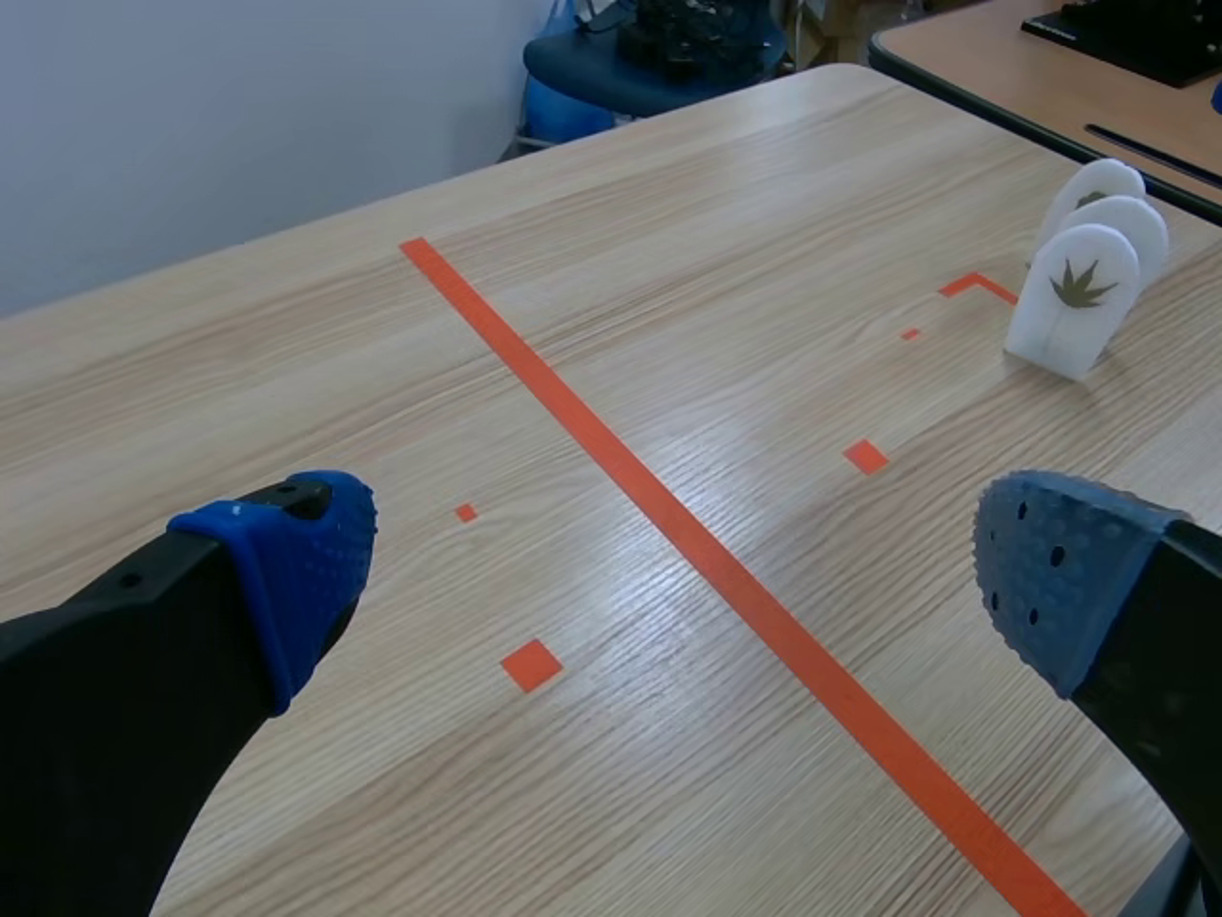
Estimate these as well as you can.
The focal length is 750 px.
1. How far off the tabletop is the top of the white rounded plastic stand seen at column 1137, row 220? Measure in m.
Roughly 0.092 m
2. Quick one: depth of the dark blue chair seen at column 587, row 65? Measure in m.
Roughly 1.455 m
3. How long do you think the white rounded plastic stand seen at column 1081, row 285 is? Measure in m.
Roughly 0.089 m
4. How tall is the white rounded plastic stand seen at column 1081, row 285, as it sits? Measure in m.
Roughly 0.083 m
